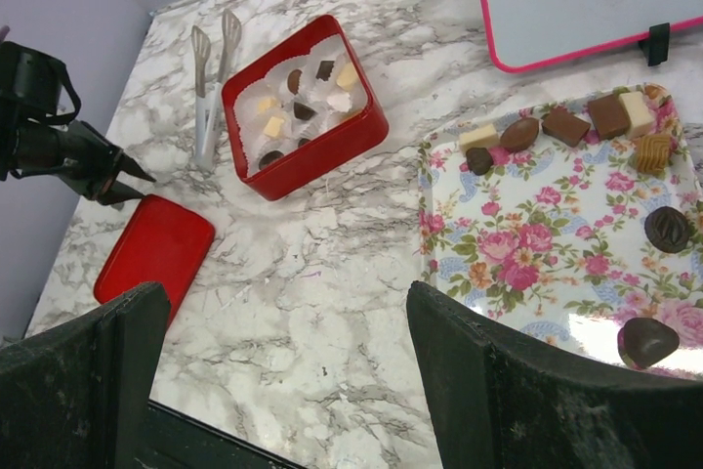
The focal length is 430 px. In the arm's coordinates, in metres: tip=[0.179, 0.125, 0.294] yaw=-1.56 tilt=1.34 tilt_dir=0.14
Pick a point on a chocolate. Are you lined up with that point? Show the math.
Chocolate: at (667, 227)
Where the gripper would land if it went straight down: (455, 376)
Offset right in the image ≈ 0.176 m
Offset up in the image ≈ 0.094 m
Image right, in the arm's axes = (cos(yaw), sin(yaw)) = (cos(-1.56), sin(-1.56)) = (0.011, -1.000)
Image up, in the arm's axes = (-sin(yaw), cos(yaw)) = (1.000, 0.011)
Move = offset right * image right + offset up * image up = 0.176 * (0.011, -1.000) + 0.094 * (1.000, 0.011) = (0.096, -0.175) m
Goal = tip + move = (0.179, 0.125) + (0.096, -0.175) = (0.275, -0.050) m
Distance to move = sqrt(0.096^2 + (-0.175)^2) = 0.200 m
Lined up (within 0.02 m)? 0.200 >= 0.02, so no
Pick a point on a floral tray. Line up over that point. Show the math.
Floral tray: at (540, 254)
Where the gripper would land if it went straight down: (455, 376)
Offset right in the image ≈ 0.088 m
Offset up in the image ≈ 0.095 m
Image right, in the arm's axes = (cos(yaw), sin(yaw)) = (cos(-1.56), sin(-1.56)) = (0.011, -1.000)
Image up, in the arm's axes = (-sin(yaw), cos(yaw)) = (1.000, 0.011)
Move = offset right * image right + offset up * image up = 0.088 * (0.011, -1.000) + 0.095 * (1.000, 0.011) = (0.096, -0.087) m
Goal = tip + move = (0.179, 0.125) + (0.096, -0.087) = (0.275, 0.038) m
Distance to move = sqrt(0.096^2 + (-0.087)^2) = 0.130 m
Lined up before the move (within 0.02 m)? 0.130 >= 0.02, so no
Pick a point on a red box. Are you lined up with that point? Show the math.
Red box: at (359, 134)
Where the gripper would land if it went straight down: (455, 376)
Offset right in the image ≈ -0.055 m
Offset up in the image ≈ 0.259 m
Image right, in the arm's axes = (cos(yaw), sin(yaw)) = (cos(-1.56), sin(-1.56)) = (0.011, -1.000)
Image up, in the arm's axes = (-sin(yaw), cos(yaw)) = (1.000, 0.011)
Move = offset right * image right + offset up * image up = -0.055 * (0.011, -1.000) + 0.259 * (1.000, 0.011) = (0.258, 0.058) m
Goal = tip + move = (0.179, 0.125) + (0.258, 0.058) = (0.437, 0.183) m
Distance to move = sqrt(0.258^2 + 0.058^2) = 0.264 m
Lined up (within 0.02 m)? 0.264 >= 0.02, so no
